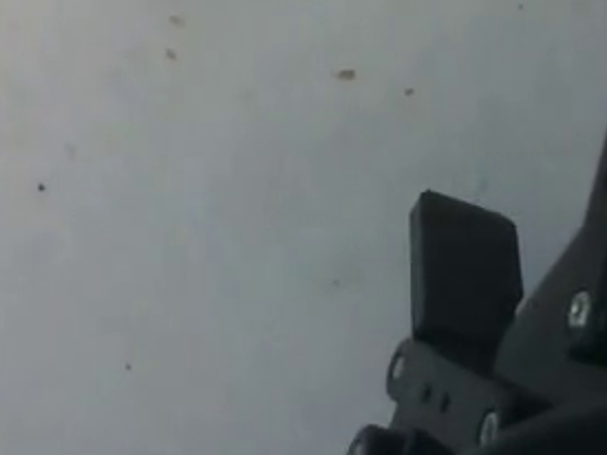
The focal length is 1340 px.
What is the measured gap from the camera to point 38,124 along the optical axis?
409mm

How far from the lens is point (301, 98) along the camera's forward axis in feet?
1.247

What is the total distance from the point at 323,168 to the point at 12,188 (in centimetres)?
10.2

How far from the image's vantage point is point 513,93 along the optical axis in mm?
361

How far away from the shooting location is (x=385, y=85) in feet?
1.216

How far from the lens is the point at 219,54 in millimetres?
381

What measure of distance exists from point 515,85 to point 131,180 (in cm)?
12.3

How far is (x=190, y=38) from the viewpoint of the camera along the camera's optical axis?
381mm

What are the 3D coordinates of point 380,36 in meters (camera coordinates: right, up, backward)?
(0.021, 0.052, -0.364)

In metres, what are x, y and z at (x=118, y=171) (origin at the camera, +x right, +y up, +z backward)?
(-0.056, 0.017, -0.410)

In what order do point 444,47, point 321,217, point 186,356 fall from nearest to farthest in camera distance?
point 444,47
point 321,217
point 186,356

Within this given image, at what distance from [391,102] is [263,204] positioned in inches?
2.13

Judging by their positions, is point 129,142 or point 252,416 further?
point 252,416

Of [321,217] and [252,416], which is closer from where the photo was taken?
[321,217]

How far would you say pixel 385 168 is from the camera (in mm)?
384

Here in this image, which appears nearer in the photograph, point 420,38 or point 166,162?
point 420,38

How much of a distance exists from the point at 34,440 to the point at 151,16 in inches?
6.68

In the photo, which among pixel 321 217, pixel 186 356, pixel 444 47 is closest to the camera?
pixel 444 47

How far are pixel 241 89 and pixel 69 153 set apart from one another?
0.062 meters

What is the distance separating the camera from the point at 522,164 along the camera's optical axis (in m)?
0.371

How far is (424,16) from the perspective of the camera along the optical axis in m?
0.358

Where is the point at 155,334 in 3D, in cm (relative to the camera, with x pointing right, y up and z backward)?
(-4.7, -3.4, -43.7)

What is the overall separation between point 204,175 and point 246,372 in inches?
2.79
